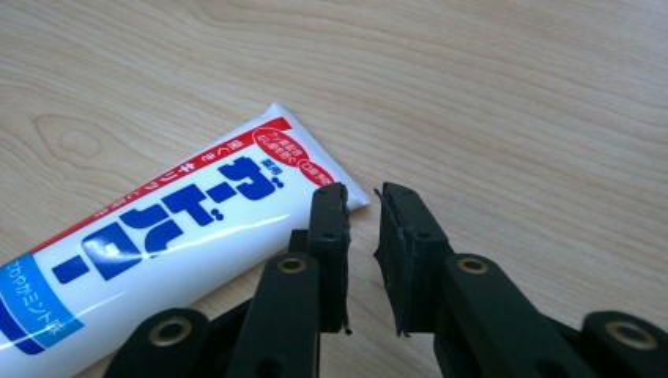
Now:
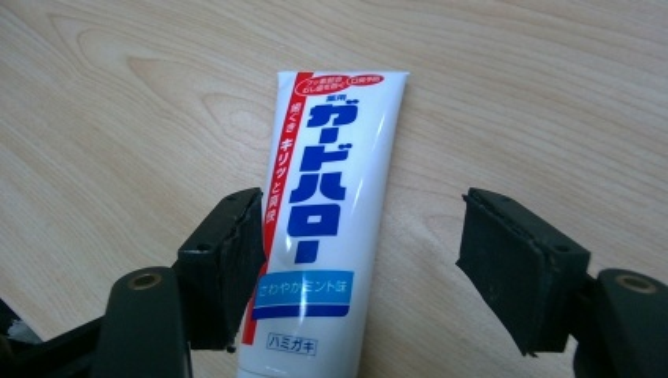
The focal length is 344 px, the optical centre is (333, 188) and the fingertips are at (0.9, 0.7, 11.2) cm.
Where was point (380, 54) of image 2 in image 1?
[225, 73]
